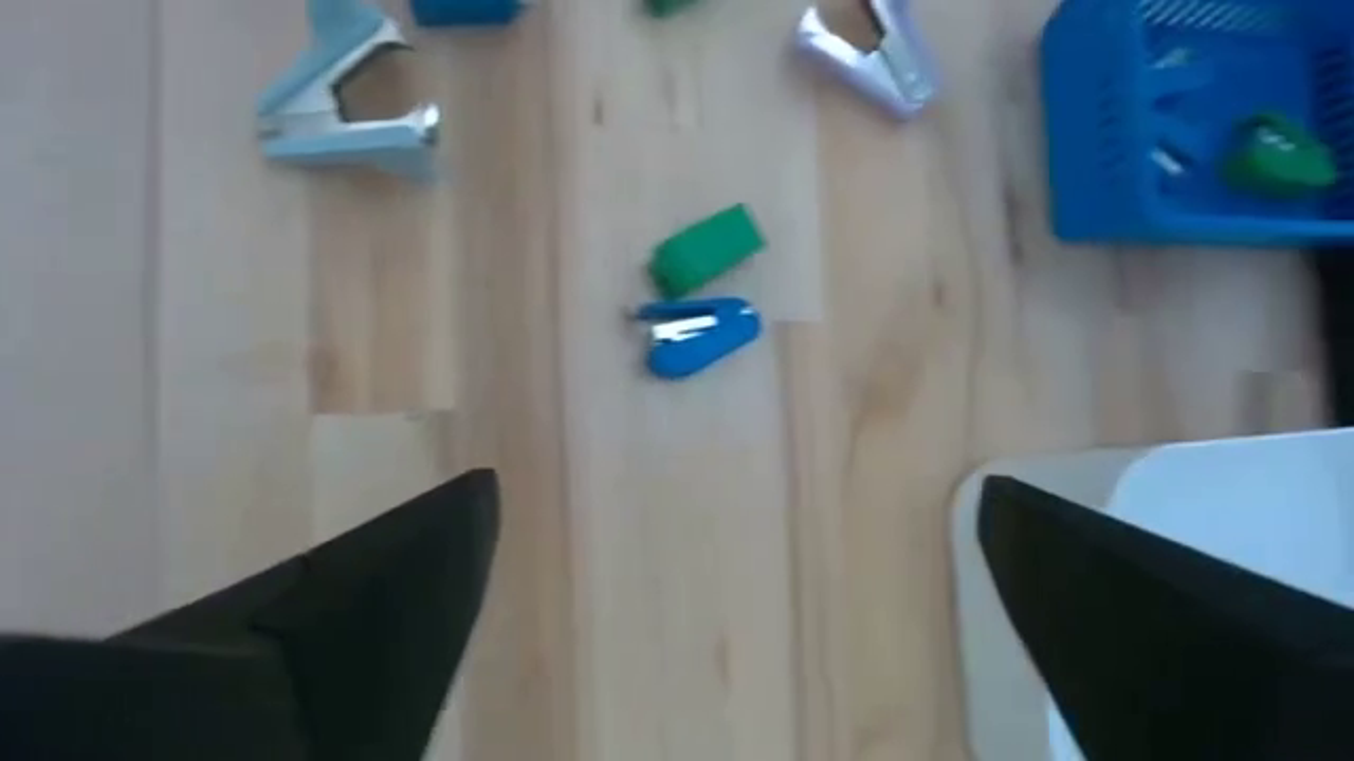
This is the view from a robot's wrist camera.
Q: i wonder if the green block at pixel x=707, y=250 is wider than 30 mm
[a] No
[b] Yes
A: a
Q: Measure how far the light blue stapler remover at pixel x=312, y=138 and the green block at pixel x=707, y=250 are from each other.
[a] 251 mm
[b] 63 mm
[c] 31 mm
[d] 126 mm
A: d
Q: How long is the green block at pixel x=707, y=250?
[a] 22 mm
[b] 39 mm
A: b
